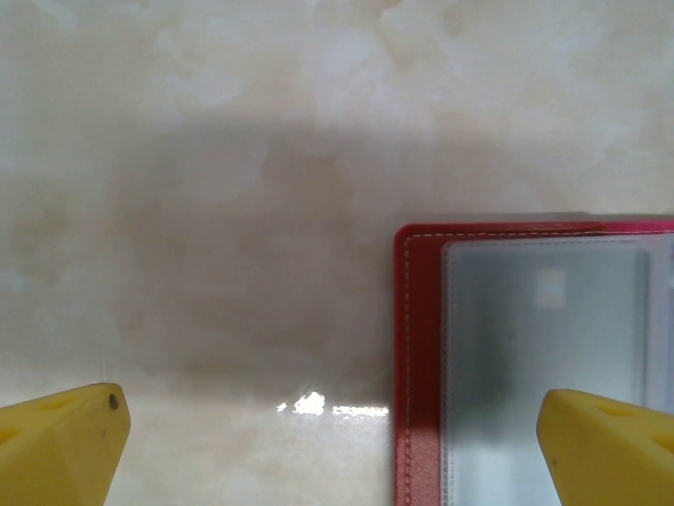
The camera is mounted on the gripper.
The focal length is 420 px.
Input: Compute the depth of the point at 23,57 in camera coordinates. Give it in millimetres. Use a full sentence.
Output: From the lens, the point at 23,57 is about 114 mm away.
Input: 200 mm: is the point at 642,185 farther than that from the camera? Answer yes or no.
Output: no
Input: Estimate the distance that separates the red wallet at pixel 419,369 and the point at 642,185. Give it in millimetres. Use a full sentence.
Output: A string stretched from the red wallet at pixel 419,369 to the point at 642,185 would measure 83 mm.
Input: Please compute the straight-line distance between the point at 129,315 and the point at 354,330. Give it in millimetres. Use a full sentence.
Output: The straight-line distance between the point at 129,315 and the point at 354,330 is 67 mm.
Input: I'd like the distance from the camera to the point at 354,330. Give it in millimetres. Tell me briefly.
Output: The depth of the point at 354,330 is 122 mm.
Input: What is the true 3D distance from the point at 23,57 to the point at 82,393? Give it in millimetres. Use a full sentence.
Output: Measured in 3D, the distance from the point at 23,57 to the point at 82,393 is 95 mm.
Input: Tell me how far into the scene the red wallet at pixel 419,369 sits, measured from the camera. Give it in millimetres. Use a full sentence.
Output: In this image, the depth of the red wallet at pixel 419,369 is roughly 123 mm.
